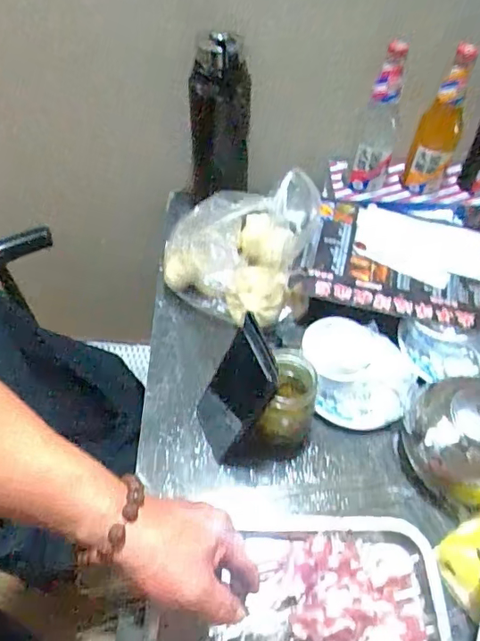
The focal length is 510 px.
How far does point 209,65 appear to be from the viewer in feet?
2.02

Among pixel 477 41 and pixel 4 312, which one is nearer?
pixel 477 41

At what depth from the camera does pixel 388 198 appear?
0.79 m

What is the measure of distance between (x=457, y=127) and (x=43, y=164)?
619mm

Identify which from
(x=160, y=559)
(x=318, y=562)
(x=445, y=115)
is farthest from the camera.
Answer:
(x=445, y=115)

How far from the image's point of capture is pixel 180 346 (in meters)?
0.67

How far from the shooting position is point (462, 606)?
0.49 meters

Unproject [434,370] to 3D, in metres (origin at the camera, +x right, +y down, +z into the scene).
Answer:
(0.249, 0.064, 0.650)

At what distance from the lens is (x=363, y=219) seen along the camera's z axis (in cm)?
71.9

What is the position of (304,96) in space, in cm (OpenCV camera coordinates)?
(11.4, -39.5, 89.9)

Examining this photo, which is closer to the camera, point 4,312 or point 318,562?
point 318,562

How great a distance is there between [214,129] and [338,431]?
17.65 inches

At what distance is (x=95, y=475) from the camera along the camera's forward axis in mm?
360

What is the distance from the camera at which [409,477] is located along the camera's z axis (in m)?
0.58

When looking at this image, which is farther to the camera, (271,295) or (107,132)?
(107,132)

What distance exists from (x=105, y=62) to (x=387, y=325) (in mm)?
499

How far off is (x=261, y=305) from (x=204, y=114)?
27.8 centimetres

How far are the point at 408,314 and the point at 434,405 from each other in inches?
4.93

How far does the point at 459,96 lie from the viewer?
69.1 cm

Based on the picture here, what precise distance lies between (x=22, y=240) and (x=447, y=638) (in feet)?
2.52

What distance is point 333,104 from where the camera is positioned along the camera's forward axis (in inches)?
35.83

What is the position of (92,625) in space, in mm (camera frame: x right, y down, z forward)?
(-132, 273, 456)

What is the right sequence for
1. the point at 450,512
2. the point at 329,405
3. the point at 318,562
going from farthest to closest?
the point at 329,405 → the point at 450,512 → the point at 318,562
